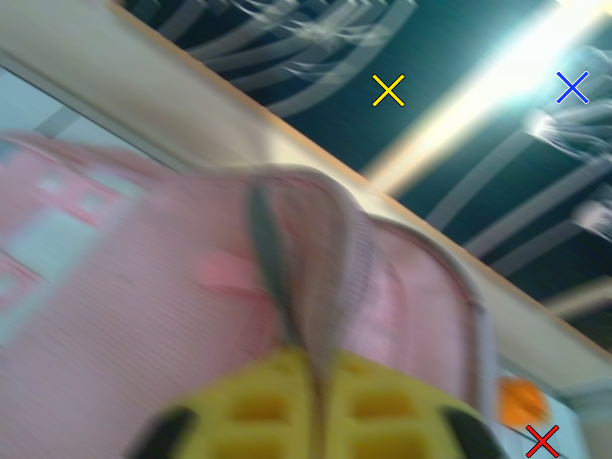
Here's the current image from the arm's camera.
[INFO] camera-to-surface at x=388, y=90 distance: 0.38 metres
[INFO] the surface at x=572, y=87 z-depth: 0.35 metres
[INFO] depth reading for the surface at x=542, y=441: 0.57 metres
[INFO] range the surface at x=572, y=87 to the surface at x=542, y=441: 0.52 metres
